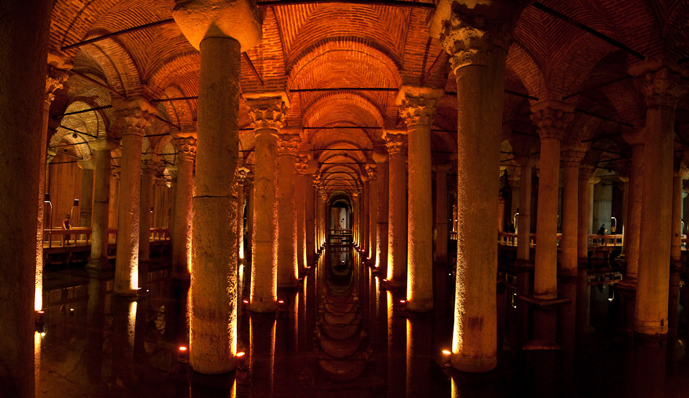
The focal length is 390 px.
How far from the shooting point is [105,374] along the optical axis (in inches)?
196

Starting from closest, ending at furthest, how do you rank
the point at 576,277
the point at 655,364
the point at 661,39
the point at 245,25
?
the point at 245,25
the point at 655,364
the point at 661,39
the point at 576,277

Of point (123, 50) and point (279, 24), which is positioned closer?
point (279, 24)

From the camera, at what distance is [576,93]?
921 centimetres

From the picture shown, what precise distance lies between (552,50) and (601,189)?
2421cm

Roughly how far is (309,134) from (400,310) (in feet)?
30.8

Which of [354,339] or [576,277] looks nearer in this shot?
[354,339]

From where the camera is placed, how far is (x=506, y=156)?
20781mm

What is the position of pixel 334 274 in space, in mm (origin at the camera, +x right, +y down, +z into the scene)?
(-412, 2992, 15609)

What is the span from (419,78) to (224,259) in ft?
20.4

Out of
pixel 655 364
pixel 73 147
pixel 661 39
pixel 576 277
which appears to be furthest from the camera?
pixel 73 147

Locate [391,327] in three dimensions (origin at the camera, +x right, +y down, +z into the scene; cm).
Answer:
(92, 251, 768)

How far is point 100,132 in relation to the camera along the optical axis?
48.7 feet

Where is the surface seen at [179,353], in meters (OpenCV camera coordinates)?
(-2.45, 2.30, 5.88)

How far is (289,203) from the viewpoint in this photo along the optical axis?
34.5 feet

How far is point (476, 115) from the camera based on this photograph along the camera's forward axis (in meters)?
5.05

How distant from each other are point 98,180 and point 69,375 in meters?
11.3

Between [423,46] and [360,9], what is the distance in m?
1.67

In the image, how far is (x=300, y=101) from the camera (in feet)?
39.2

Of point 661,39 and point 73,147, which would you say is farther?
point 73,147

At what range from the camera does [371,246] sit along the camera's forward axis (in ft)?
63.1

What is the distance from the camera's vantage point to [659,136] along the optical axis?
725cm

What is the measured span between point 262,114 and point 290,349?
16.0 ft
